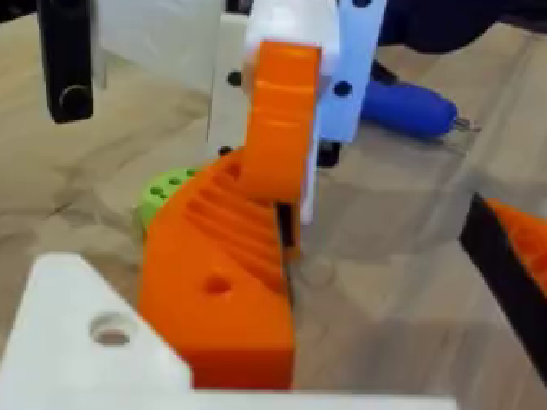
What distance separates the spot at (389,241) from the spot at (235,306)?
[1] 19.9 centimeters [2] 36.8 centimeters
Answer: 2
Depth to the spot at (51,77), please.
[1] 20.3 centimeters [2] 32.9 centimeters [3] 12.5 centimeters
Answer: 2
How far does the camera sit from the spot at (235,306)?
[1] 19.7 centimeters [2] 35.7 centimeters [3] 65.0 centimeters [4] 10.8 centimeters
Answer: 4
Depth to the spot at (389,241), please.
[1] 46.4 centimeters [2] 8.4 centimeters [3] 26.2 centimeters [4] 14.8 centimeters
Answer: 1
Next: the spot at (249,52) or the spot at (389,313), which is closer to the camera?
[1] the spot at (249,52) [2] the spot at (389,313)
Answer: 1
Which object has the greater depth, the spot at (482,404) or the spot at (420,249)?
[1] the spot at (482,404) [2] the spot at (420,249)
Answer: 2
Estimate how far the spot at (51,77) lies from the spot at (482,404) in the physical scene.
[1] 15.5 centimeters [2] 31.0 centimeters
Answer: 2
